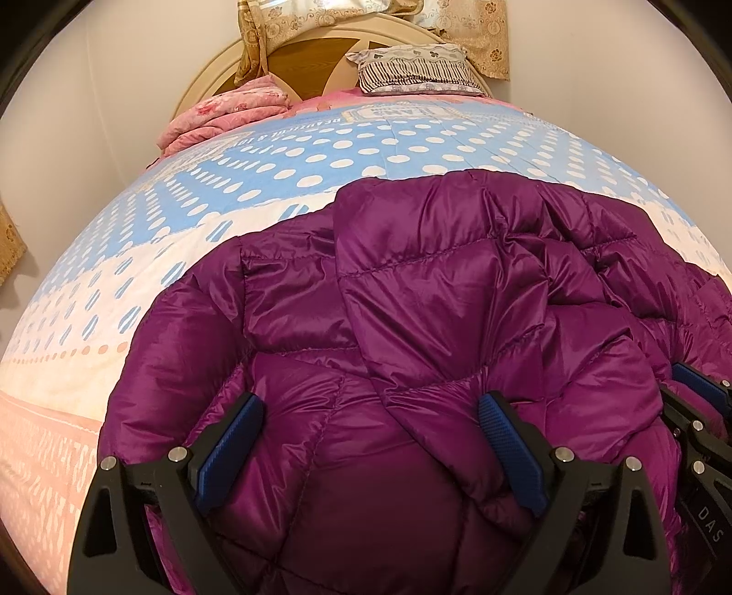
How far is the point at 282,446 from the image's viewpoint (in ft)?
0.297

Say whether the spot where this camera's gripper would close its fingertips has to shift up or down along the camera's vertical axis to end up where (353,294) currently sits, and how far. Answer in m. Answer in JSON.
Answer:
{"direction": "up", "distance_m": 0.043}

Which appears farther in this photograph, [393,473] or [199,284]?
[199,284]

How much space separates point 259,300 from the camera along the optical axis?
0.452 feet

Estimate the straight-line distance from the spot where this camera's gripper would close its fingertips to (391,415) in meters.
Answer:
0.032

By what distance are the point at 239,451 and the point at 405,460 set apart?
5.6 cm

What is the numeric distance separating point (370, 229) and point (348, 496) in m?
0.107

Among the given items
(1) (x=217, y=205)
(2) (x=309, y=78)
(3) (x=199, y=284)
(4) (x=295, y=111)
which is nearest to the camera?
(3) (x=199, y=284)

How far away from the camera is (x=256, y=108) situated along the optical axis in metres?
0.802

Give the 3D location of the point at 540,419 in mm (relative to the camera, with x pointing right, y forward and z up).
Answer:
(62, 84, -38)

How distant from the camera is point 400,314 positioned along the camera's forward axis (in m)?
0.113

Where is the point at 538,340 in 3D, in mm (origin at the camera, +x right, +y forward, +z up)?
(69, 100, -11)

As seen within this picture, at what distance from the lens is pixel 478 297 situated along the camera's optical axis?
0.363 ft

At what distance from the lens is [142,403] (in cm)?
7.6

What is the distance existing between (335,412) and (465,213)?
104mm

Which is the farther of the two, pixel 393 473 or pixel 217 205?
pixel 217 205

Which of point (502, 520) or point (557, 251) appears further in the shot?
point (557, 251)

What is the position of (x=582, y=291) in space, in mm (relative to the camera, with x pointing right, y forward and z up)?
(110, 116, 12)

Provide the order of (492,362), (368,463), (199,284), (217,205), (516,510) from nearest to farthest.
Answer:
1. (516,510)
2. (368,463)
3. (492,362)
4. (199,284)
5. (217,205)

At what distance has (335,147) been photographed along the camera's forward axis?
0.367 meters

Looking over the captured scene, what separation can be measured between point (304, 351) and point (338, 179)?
0.733 feet

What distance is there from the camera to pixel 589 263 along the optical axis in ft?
0.404

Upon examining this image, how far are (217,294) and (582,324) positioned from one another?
0.181 metres

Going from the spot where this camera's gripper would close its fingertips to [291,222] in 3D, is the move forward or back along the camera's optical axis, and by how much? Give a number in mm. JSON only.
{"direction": "forward", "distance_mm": 25}

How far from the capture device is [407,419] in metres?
0.095

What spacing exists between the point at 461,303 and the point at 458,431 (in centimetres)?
5.1

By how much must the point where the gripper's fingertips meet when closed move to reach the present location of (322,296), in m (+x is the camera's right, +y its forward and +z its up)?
(-0.021, 0.001, 0.043)
